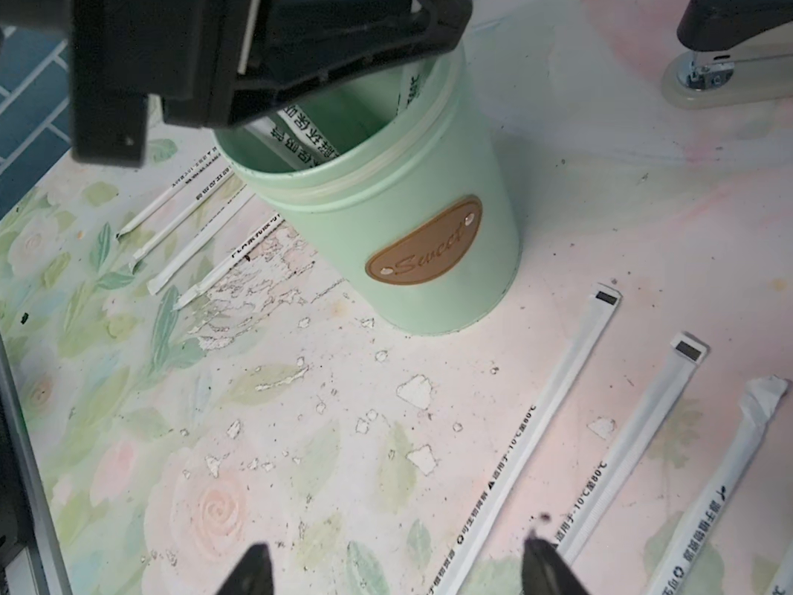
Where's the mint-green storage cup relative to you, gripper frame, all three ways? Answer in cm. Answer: Travel 0.7 centimeters right, 1.8 centimeters up and 13.7 centimeters forward.
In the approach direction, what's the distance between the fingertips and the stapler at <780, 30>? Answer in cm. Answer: I'd say 21.4 centimeters.
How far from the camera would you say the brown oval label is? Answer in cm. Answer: Close to 23.5 centimeters.
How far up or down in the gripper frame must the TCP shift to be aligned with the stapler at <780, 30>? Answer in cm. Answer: I'd say 7.8 centimeters up.
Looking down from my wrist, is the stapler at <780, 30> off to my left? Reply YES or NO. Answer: NO
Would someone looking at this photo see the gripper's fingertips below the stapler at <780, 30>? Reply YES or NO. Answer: YES.
